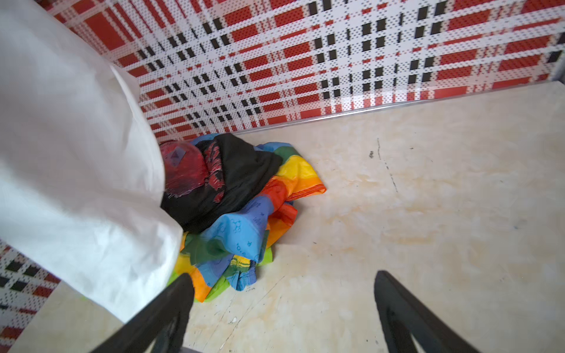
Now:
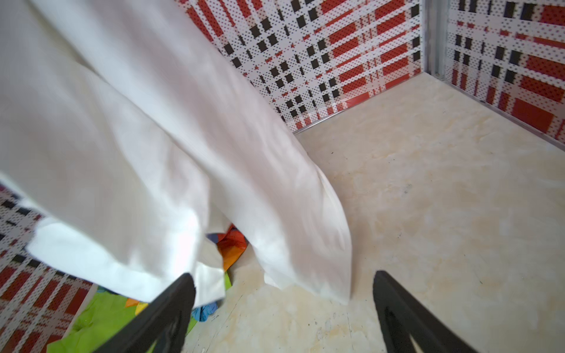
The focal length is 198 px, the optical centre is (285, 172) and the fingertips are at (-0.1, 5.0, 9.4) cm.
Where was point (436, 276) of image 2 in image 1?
out of view
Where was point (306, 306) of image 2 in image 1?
[365, 318]
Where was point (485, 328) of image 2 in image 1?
out of view
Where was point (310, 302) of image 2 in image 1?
[370, 316]
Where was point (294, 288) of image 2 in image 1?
[350, 291]
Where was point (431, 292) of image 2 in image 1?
out of view
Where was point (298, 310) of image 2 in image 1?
[353, 319]
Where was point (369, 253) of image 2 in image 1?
[455, 286]
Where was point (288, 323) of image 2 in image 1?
[341, 329]
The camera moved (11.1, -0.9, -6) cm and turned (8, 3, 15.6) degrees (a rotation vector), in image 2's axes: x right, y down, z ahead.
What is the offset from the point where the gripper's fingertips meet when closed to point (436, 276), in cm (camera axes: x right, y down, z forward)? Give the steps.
Same point in image 1: out of view, so can't triangulate
Depth: about 25.8 cm
Right of the camera: about 19.7 cm
Down from the camera: about 12.8 cm
Offset = (right, down, depth) - fingertips = (19.7, 12.8, 25.8) - (-0.1, 5.0, 9.4) = (19.8, 7.8, 16.4) cm
Between the fingers? no
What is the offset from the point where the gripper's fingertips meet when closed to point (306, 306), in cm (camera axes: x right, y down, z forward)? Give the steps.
Same point in image 1: (365, 318)
Lens distortion: small
With the camera's turn undone = (365, 318) rotated by (-8, -3, -15.6) degrees = (405, 331)
Disparity in x = 405 - 306 = 99 px
Pixels from centre = 405 - 285 = 120 px
Depth = (focal length * move right - pixels from centre * move ahead) / disparity = (198 * 11.1 - 120 * (-6)) / 99 = (2197.8 - (-720)) / 99 = 2917.8 / 99 = 29.5 cm
Right of the camera: about 3.1 cm
Down from the camera: about 18.7 cm
Offset = (right, down, depth) - fingertips = (3.1, 18.7, 29.5) - (-0.1, 5.0, 9.4) = (3.2, 13.7, 20.1) cm
Between the fingers? no
